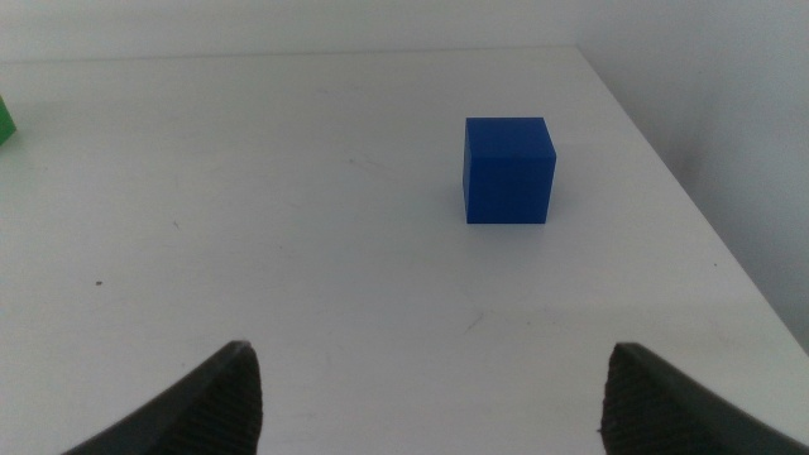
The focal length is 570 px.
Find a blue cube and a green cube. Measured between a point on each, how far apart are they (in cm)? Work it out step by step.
Blue cube: pixel (510, 153), depth ~ 34.4 cm
Green cube: pixel (6, 124), depth ~ 46.4 cm
Difference in the image plane ~ 38.7 cm
Depth difference = 46.4 - 34.4 = 12.0 cm
Distance = sqrt(difference in the image plane**2 + depth difference**2) = sqrt(38.7**2 + 12.0**2) = 40.5 cm
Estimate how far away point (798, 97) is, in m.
0.46
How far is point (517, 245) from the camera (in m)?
0.35
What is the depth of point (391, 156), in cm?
44.0
